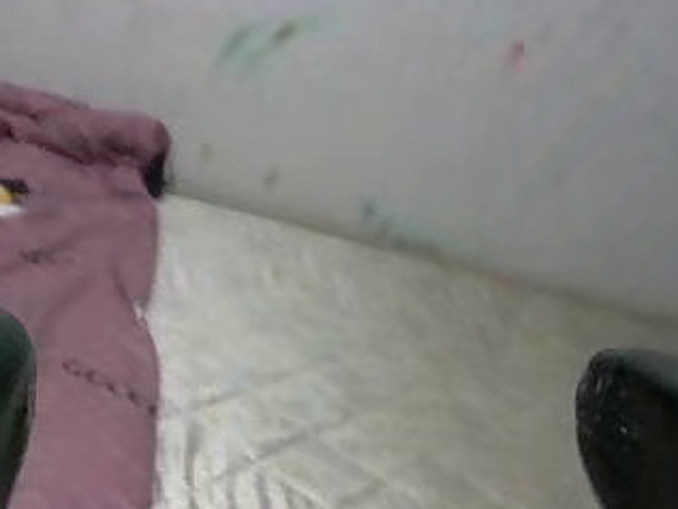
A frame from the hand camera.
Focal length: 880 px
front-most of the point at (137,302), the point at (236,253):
The point at (137,302)
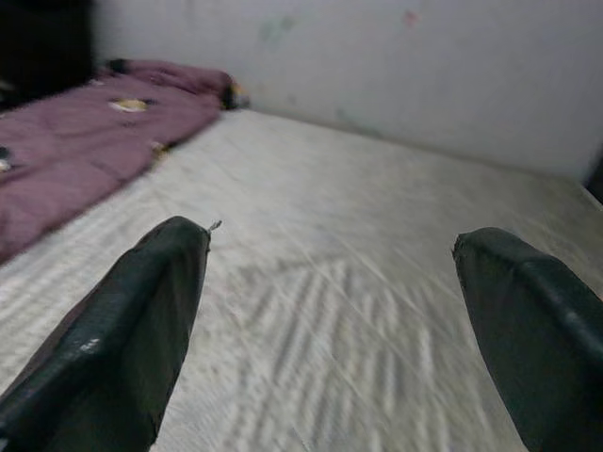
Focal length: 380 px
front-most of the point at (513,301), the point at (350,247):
The point at (513,301)
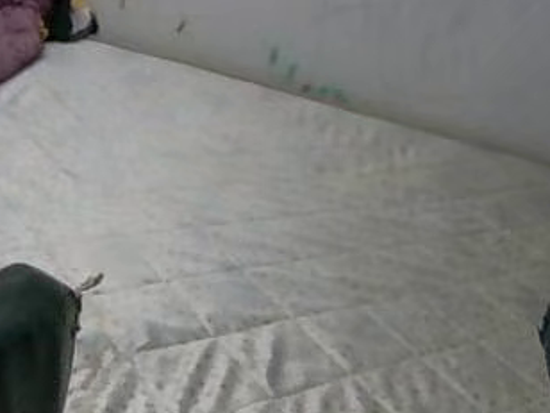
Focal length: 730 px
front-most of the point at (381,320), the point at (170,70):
The point at (381,320)
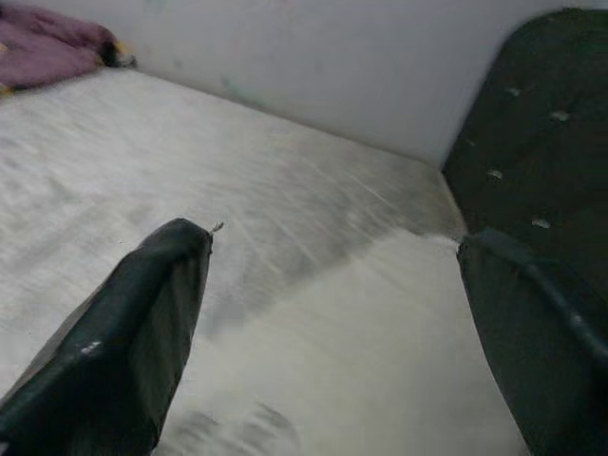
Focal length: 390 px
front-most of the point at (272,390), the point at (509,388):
The point at (509,388)
